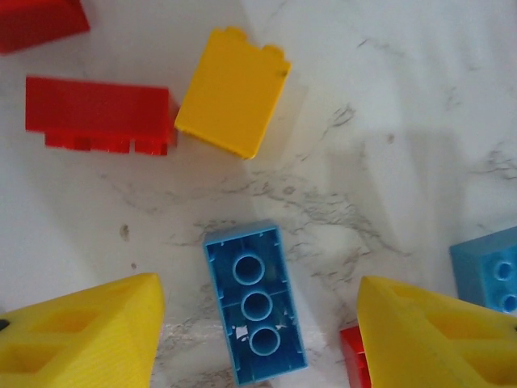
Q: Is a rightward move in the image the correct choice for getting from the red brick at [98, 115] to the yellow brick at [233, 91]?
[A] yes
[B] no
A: [A] yes
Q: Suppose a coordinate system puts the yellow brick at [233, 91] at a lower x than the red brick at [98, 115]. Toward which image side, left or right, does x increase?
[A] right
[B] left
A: [B] left
